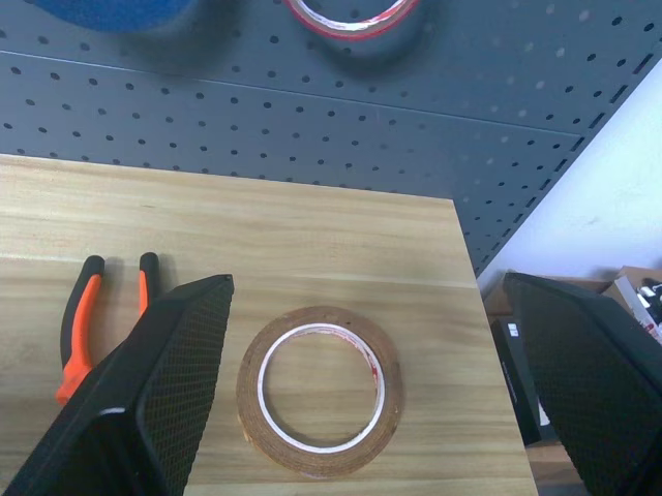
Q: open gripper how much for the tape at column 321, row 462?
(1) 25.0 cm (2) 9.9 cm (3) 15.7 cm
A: (2) 9.9 cm
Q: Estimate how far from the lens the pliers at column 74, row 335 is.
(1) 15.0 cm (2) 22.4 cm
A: (2) 22.4 cm
